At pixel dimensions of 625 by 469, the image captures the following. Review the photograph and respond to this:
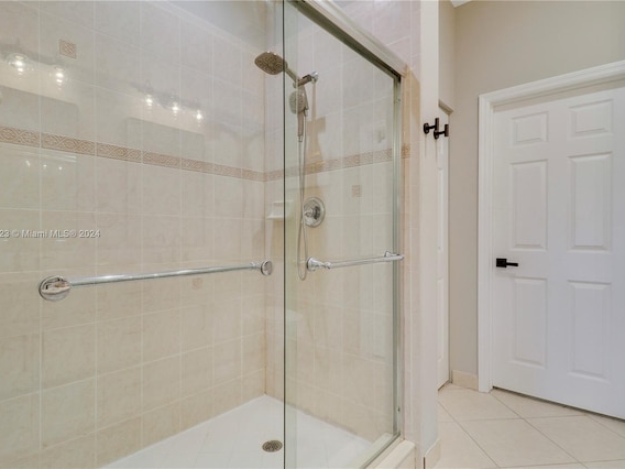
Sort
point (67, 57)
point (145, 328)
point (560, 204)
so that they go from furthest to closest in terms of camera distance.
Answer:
1. point (560, 204)
2. point (145, 328)
3. point (67, 57)

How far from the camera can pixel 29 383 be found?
1.19 meters

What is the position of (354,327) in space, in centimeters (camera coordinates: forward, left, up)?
(145, -19, -41)

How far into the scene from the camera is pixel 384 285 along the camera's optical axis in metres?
1.48

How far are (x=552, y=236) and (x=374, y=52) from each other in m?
1.58

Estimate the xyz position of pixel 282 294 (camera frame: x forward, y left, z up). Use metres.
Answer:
(1.33, 0.12, -0.24)

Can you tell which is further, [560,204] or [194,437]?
[560,204]

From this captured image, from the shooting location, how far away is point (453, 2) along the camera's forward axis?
228 cm

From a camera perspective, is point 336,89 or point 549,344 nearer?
point 336,89

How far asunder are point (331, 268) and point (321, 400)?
57cm

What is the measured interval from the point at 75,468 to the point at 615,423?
2645 millimetres

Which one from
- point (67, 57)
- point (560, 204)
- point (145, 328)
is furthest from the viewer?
point (560, 204)

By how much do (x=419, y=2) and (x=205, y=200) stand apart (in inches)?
51.3

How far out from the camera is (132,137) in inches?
55.9

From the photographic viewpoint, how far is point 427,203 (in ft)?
4.84

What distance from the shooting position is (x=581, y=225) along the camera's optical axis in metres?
1.95

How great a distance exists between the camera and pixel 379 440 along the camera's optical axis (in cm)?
142

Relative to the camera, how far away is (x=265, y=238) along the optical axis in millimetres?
1708

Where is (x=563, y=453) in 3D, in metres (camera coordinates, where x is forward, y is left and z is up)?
(1.58, -1.19, -1.04)

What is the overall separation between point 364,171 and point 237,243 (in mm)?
778

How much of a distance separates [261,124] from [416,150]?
2.71 feet

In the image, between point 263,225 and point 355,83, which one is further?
point 263,225

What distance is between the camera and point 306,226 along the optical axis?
4.09 ft
